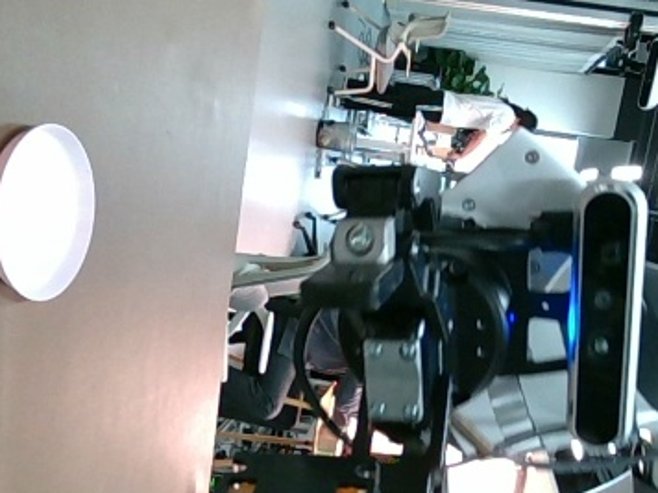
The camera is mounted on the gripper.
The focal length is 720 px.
the surface at (x=435, y=403) depth: 26.2 cm
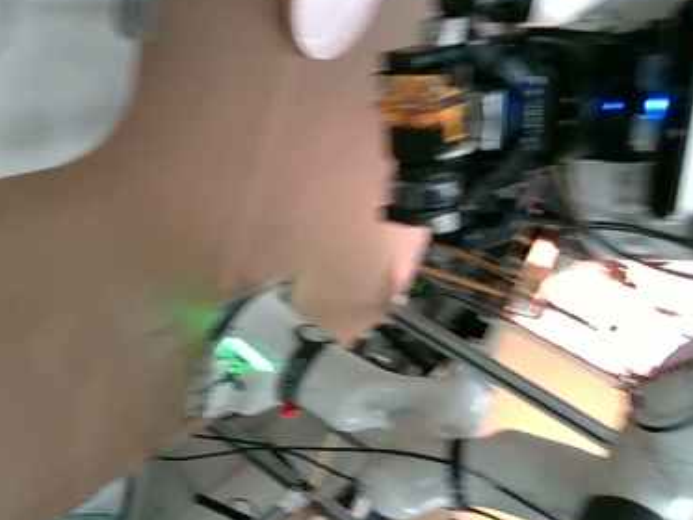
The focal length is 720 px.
the surface at (x=353, y=359) depth: 106.3 cm
